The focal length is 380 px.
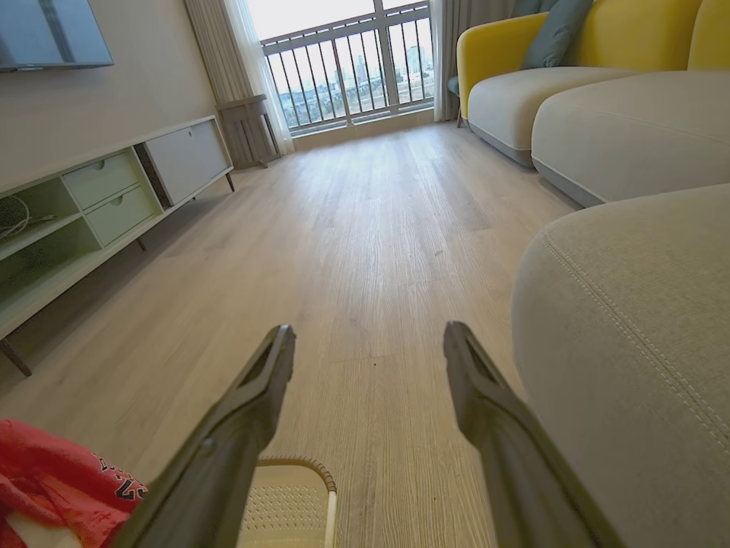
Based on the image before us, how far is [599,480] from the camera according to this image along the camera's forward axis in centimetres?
33.4

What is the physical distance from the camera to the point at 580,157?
44.60 inches

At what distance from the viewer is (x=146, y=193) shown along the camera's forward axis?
5.705ft

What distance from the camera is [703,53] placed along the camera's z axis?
1309mm

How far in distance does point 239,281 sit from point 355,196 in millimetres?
854

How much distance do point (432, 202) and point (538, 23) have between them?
1.713 m

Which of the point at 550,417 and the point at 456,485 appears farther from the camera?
the point at 456,485

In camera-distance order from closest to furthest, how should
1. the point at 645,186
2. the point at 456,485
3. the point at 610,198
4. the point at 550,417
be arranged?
the point at 550,417 < the point at 456,485 < the point at 645,186 < the point at 610,198

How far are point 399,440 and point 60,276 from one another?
1.319 meters

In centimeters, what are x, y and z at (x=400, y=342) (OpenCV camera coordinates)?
(8.2, 16.0, 87.4)

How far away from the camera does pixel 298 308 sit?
111.3 centimetres

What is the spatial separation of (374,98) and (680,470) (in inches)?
158.40

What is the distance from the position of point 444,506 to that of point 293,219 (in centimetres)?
153.6

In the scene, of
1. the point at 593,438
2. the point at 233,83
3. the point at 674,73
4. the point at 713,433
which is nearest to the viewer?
the point at 713,433

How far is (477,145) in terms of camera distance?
91.94 inches

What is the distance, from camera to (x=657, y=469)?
25.3cm

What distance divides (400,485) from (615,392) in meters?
0.393

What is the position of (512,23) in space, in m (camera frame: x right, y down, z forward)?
(0.972, -1.644, 2.423)

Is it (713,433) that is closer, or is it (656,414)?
(713,433)

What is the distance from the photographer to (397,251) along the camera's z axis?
4.240 ft

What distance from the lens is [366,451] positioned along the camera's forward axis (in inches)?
25.45

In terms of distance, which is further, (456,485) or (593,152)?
(593,152)

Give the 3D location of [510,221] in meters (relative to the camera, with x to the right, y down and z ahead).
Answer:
(0.509, -0.185, 1.312)
